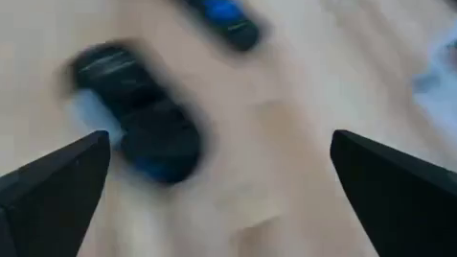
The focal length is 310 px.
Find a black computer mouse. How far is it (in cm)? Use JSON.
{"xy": [160, 147], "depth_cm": 18.8}
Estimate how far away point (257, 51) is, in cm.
28.9
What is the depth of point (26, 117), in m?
0.208
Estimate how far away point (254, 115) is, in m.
0.249
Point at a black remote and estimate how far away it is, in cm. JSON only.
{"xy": [213, 6], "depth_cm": 27.7}
